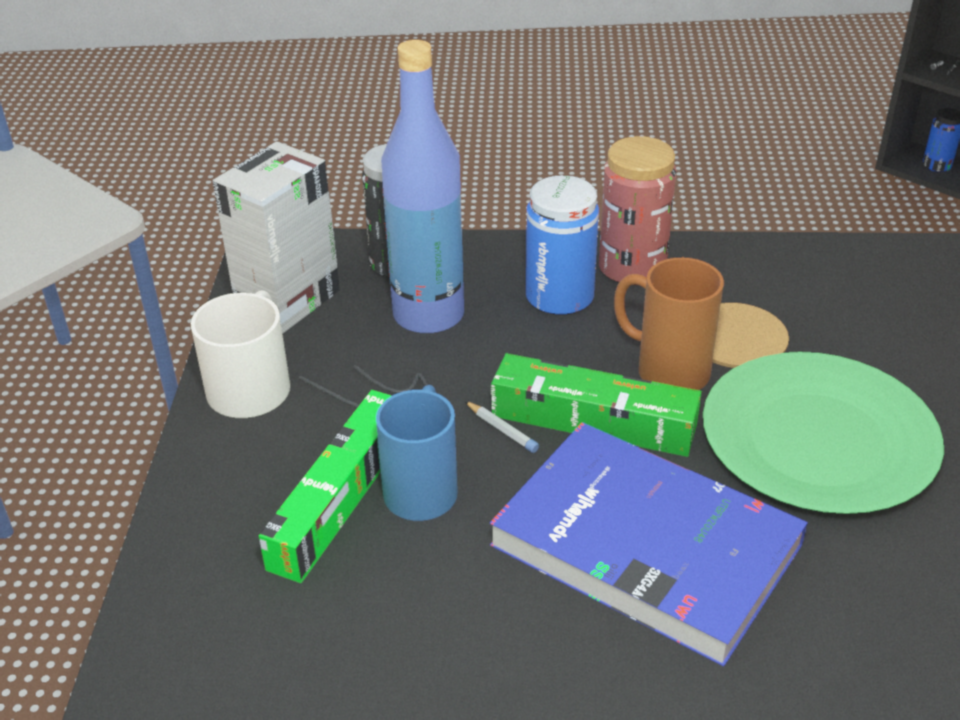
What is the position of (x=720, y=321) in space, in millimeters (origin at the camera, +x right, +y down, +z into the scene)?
(251, -40, 1257)

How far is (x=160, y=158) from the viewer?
3095 millimetres

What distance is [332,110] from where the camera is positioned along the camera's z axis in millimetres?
3277

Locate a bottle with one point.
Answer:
[422, 204]

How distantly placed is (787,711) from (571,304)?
0.501 m

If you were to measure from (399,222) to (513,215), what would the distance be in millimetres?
1709

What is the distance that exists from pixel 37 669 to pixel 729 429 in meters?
1.278

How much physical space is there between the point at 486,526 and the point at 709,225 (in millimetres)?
1906

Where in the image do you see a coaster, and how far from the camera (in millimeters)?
[747, 335], 1239 millimeters

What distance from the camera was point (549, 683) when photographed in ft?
3.031

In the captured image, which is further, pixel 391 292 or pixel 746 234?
pixel 746 234

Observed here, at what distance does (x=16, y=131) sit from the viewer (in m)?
3.215

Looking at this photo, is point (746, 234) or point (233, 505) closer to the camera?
point (233, 505)

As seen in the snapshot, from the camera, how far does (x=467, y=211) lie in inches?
113.47

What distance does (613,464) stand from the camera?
3.492ft

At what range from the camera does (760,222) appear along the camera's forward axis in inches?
111.30

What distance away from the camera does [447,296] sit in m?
1.235

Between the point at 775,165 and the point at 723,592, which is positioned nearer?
the point at 723,592

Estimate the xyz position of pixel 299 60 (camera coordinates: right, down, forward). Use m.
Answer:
(-0.526, -0.873, 3.513)
